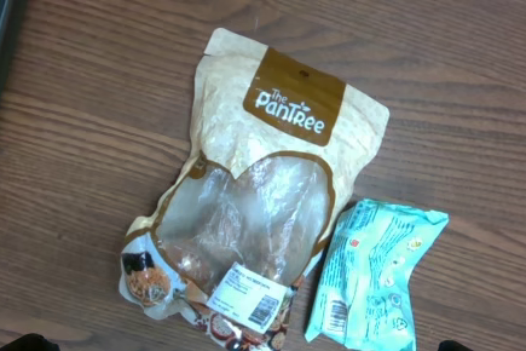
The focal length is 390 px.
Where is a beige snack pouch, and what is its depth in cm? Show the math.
Pixel: (220, 255)
Opposite edges: (187, 320), (307, 66)
Apparent size = sqrt((307 - 187)^2 + (320 - 66)^2) = 281 px
True size: about 21.2 cm
Depth = focal length * true size / apparent size = 390 * 21.2 / 281 = 29.4 cm
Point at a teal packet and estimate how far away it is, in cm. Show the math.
Pixel: (387, 234)
Opposite edges: (359, 349), (394, 204)
Apparent size = sqrt((394 - 359)^2 + (349 - 204)^2) = 149 px
True size: about 11.0 cm
Depth = focal length * true size / apparent size = 390 * 11.0 / 149 = 28.8 cm
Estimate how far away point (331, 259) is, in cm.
29.3
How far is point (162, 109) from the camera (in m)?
0.307
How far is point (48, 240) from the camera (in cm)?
29.9
